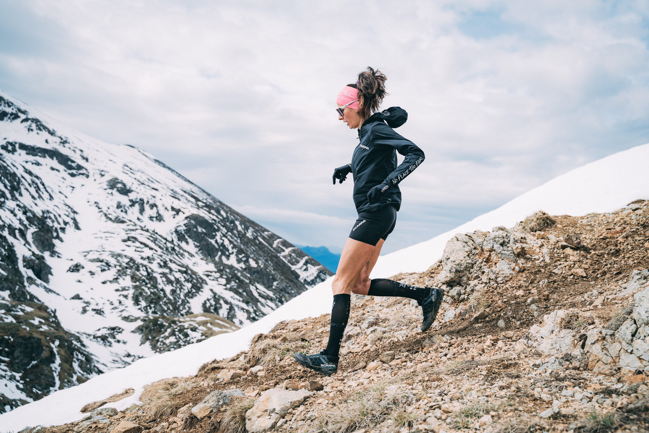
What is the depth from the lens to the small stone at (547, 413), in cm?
255.1
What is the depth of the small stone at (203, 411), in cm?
424.2
